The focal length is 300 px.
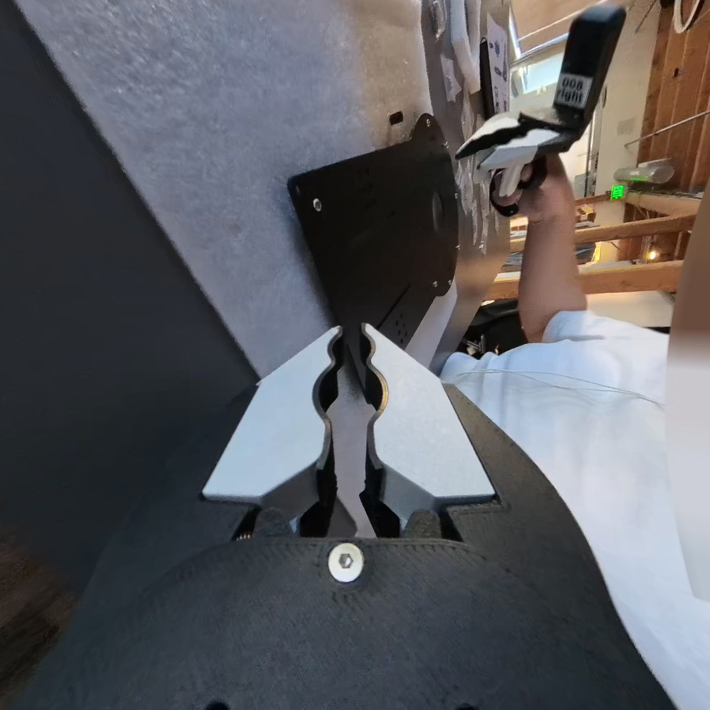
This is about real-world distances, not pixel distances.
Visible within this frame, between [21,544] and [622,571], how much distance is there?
0.276m

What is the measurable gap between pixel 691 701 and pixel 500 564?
22.2 cm

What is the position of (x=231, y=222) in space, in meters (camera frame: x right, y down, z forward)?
(-0.046, -0.049, 0.112)

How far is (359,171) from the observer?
0.171m

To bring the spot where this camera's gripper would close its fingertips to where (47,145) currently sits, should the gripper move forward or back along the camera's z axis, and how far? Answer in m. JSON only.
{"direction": "back", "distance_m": 0.082}

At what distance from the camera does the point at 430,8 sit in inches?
11.61

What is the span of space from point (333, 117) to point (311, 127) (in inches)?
0.90

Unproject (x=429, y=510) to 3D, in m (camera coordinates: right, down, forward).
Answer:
(0.016, 0.033, 0.063)

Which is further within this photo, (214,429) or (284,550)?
(214,429)

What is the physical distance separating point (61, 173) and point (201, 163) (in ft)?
0.131

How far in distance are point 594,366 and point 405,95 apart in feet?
1.015

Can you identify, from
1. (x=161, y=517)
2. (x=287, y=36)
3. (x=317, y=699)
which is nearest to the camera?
(x=317, y=699)

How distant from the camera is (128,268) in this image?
86 millimetres

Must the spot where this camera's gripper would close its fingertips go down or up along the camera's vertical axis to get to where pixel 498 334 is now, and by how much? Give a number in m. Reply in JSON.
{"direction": "up", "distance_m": 0.123}

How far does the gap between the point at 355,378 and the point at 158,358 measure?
4.53 inches

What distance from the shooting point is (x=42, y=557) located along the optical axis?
0.073 m

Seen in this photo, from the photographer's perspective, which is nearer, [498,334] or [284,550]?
[284,550]

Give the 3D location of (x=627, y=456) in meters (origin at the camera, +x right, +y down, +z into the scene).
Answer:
(0.201, 0.074, 0.219)

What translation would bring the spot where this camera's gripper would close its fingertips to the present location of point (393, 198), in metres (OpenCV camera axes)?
(0.027, -0.095, 0.055)

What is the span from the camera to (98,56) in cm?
7.7

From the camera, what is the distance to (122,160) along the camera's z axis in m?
0.082

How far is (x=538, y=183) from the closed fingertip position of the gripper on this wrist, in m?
0.386

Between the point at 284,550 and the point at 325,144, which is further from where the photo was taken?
the point at 325,144

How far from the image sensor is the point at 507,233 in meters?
0.958

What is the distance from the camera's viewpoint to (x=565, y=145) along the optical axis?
0.327 m

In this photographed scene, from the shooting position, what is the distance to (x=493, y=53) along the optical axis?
0.584 metres

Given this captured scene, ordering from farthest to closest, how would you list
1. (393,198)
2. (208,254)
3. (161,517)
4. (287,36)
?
(393,198)
(287,36)
(208,254)
(161,517)
